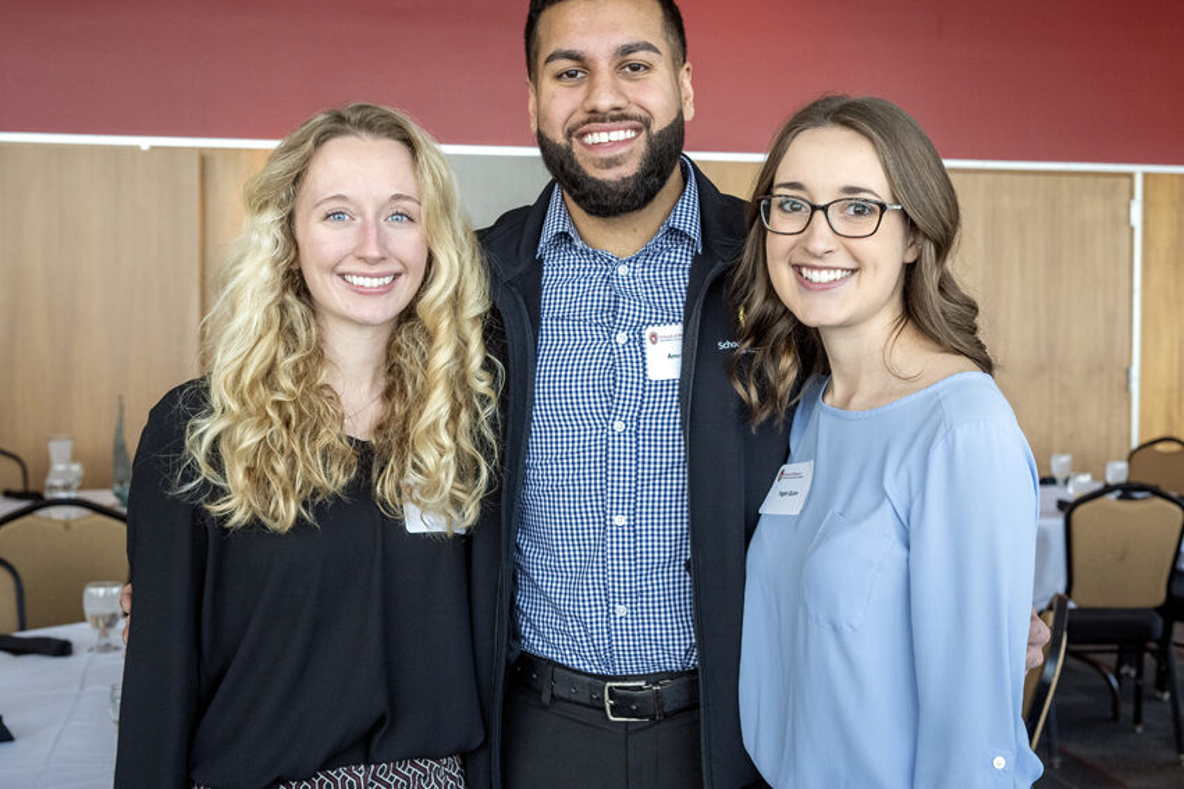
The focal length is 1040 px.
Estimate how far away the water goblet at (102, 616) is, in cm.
266.8
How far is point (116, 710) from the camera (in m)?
2.148
